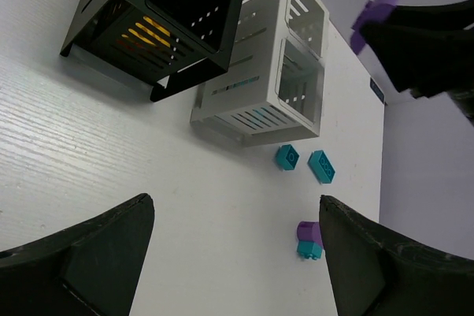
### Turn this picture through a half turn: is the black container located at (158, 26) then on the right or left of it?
right

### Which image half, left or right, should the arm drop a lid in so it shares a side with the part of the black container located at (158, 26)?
left

